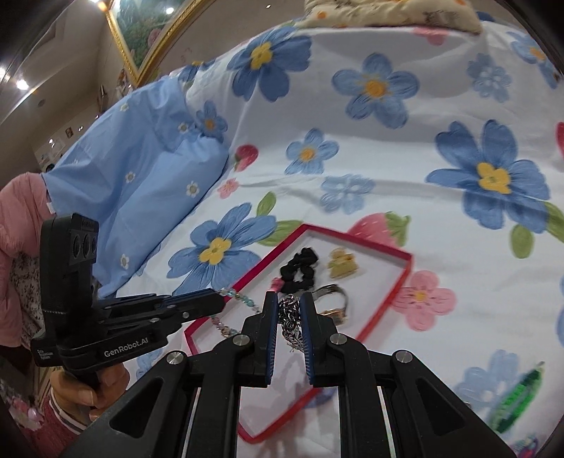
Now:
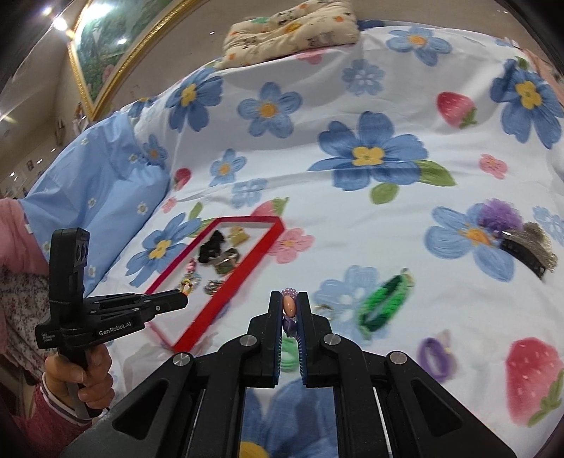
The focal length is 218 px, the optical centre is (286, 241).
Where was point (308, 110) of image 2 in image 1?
[426, 100]
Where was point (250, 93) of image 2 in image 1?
[351, 63]
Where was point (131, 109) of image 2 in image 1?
[182, 72]
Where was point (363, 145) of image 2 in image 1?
[487, 161]
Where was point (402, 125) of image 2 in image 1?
[525, 148]
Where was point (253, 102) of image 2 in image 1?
[355, 74]
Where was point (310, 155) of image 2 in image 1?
[426, 158]
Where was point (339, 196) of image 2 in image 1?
[476, 233]
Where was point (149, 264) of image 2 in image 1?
[200, 269]
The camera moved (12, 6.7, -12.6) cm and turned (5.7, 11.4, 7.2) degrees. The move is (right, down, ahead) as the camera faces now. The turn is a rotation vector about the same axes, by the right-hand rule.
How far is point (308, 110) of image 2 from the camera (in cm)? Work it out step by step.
Match in image 1: (426, 100)
Lens distortion: too large to triangulate
Depth by eye: about 49.7 cm
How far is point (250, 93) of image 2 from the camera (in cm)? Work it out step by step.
Match in image 1: (351, 63)
Lens distortion: too large to triangulate
Depth by eye: about 50.3 cm
